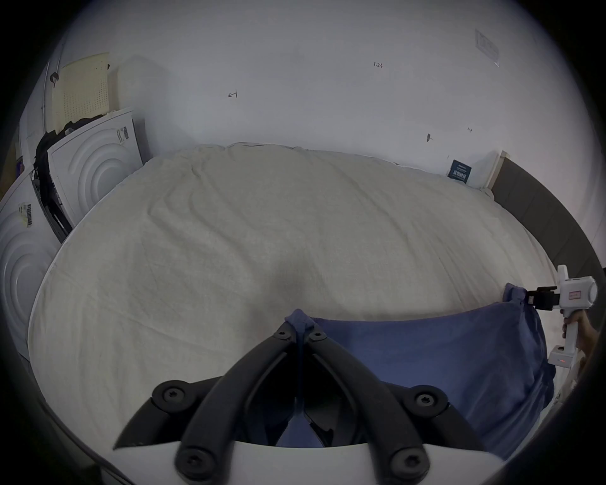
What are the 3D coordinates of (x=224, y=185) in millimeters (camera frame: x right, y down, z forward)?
(-197, -146, 409)

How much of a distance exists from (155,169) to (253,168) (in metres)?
0.444

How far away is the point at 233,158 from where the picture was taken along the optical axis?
0.568m

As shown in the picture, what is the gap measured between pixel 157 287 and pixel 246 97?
0.849 metres

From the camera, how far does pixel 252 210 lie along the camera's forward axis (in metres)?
0.336

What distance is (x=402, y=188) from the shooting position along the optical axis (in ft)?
1.660

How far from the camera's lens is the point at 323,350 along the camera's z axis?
7.4 cm

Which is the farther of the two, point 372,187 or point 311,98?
point 311,98

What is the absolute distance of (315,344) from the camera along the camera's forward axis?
8.0cm

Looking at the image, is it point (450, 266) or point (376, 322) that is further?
point (450, 266)

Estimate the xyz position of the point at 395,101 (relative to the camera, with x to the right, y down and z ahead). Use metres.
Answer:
(0.424, -0.655, 0.583)

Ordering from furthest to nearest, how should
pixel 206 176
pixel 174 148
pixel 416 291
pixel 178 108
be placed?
pixel 174 148, pixel 178 108, pixel 206 176, pixel 416 291

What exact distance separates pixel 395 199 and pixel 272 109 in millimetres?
668

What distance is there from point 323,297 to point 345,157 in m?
0.636

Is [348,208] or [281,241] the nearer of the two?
[281,241]

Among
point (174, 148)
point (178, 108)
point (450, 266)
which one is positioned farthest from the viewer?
point (174, 148)

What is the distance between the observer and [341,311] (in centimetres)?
20.6

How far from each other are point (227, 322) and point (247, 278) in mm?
66

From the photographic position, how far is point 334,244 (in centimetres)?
28.8

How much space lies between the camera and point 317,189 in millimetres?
426

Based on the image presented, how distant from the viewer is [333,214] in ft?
1.150

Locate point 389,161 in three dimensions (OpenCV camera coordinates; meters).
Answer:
(0.442, -0.424, 0.795)

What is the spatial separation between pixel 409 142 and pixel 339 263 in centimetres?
85.2
